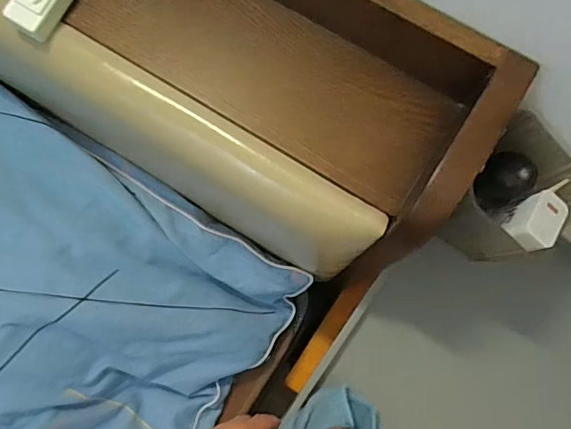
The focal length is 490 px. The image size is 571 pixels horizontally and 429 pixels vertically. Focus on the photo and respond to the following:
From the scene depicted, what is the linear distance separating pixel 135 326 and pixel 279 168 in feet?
0.945

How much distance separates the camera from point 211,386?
2.055 ft

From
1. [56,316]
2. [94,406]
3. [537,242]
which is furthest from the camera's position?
[94,406]

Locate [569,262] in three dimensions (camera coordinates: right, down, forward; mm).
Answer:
(316, 55, 565)

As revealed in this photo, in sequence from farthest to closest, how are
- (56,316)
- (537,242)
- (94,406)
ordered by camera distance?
(94,406) → (56,316) → (537,242)

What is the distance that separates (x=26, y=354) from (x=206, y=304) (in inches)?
8.54

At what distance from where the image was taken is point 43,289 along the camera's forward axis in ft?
1.734

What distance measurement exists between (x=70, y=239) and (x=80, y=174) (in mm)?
80

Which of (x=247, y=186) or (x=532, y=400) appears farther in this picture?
(x=532, y=400)

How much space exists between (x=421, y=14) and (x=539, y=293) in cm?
35.7

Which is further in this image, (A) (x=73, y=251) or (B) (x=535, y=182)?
(A) (x=73, y=251)

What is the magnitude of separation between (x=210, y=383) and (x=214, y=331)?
7.3 centimetres

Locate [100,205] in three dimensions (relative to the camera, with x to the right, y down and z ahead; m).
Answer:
(-0.223, -0.010, 0.571)

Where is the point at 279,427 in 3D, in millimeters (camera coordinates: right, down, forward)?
(-7, 221, 491)

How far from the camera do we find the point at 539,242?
0.401 m

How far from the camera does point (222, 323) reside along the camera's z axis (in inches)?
24.26

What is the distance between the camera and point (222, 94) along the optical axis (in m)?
0.420

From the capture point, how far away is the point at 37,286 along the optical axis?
0.527 meters

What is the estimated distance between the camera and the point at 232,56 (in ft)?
1.396

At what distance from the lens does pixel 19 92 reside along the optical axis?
62.3cm

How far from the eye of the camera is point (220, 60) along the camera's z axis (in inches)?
16.72

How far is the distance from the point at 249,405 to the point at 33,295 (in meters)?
0.317

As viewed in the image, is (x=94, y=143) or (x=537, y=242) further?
(x=94, y=143)
